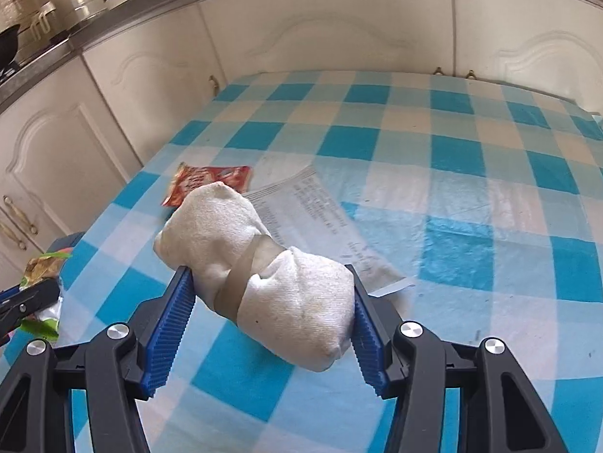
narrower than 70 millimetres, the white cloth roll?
Yes.
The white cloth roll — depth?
102 millimetres.
